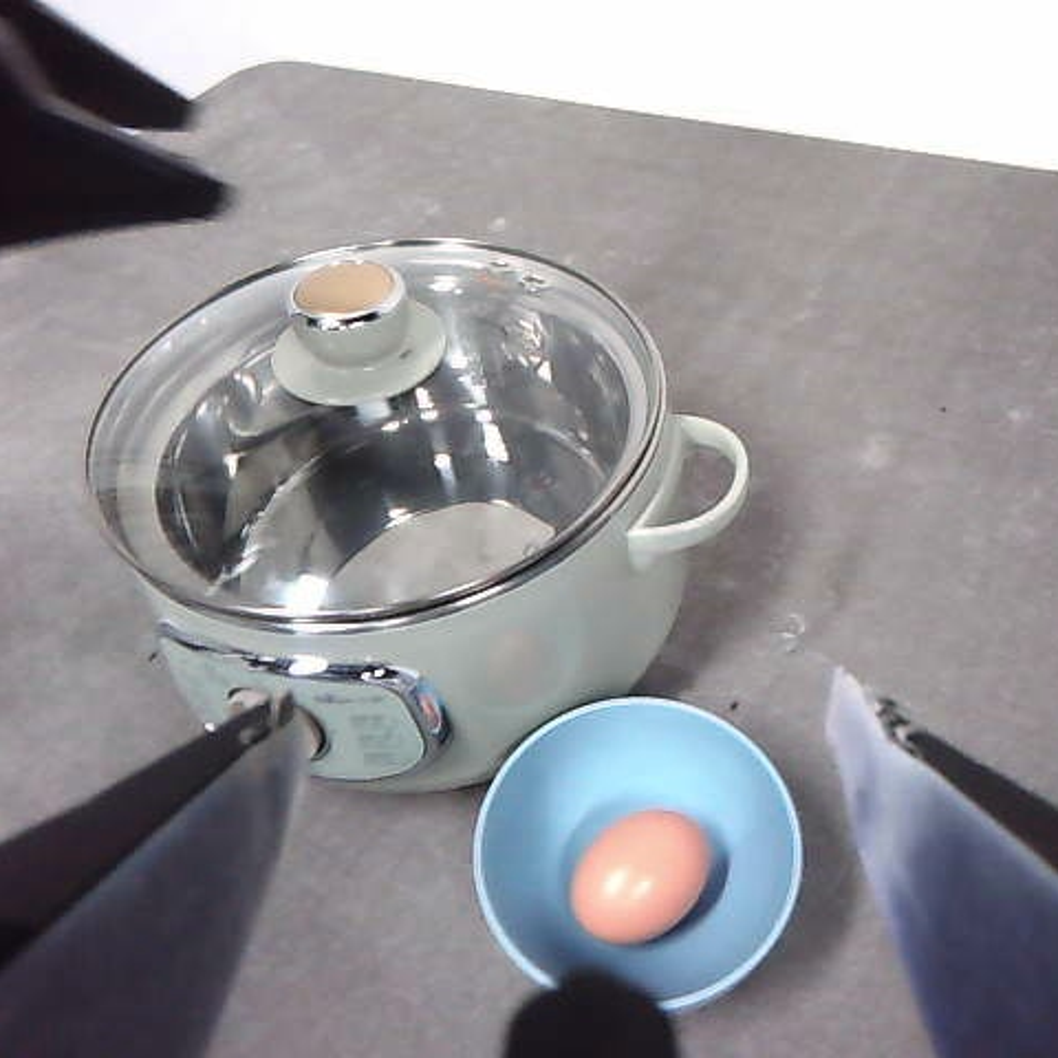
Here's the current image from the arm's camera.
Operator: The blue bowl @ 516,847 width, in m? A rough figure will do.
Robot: Roughly 0.12 metres
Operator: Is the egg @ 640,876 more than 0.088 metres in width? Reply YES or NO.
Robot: NO
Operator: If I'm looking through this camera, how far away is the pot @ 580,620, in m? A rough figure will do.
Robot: Roughly 0.38 metres
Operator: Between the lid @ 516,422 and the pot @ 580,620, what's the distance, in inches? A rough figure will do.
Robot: Roughly 6 inches
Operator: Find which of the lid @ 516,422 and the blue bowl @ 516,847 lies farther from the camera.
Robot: The lid
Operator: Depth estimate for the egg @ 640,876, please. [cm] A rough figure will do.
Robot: Roughly 38 centimetres
